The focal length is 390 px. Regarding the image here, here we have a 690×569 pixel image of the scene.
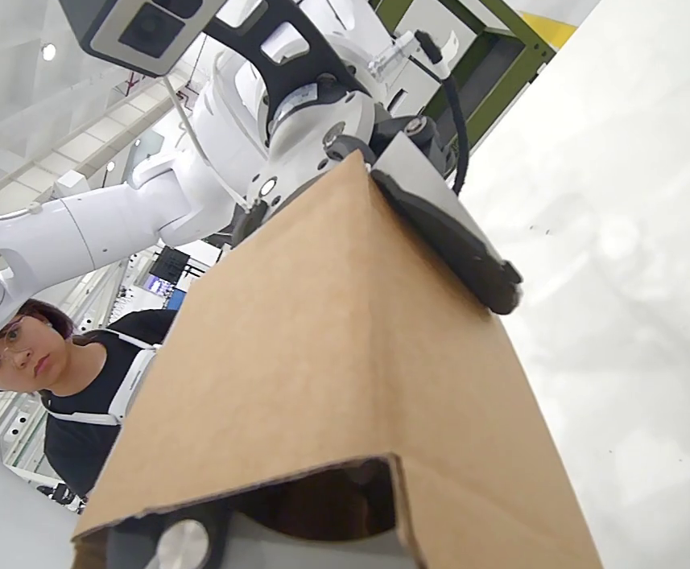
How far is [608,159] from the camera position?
31.4cm

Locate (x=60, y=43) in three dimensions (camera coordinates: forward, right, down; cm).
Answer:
(404.0, -316.5, -267.9)

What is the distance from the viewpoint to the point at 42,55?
12.854 feet

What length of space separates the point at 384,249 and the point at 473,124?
0.842m

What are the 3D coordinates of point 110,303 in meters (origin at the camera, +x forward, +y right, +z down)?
(4.612, -2.842, 0.222)

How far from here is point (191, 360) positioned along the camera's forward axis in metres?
0.089

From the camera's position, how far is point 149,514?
0.066m

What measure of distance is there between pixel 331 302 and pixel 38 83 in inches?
225.81

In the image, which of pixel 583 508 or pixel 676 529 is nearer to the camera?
pixel 676 529

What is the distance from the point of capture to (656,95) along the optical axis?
0.290 metres

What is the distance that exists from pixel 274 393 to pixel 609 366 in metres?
0.278

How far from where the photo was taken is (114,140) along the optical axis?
4978mm

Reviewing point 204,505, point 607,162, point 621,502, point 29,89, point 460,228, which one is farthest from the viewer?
point 29,89

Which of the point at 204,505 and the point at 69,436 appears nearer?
the point at 204,505

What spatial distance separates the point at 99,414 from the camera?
2.354 feet

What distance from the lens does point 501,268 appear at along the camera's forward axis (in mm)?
97

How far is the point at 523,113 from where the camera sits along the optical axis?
1.434ft

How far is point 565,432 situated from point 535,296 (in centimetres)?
11.8

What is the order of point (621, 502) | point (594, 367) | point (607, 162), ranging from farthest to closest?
1. point (607, 162)
2. point (594, 367)
3. point (621, 502)

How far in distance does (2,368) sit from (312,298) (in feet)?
2.730

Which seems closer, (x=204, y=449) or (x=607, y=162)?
(x=204, y=449)

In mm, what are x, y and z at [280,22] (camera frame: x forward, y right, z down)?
(167, -29, -118)

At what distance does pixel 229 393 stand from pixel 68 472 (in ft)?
3.005
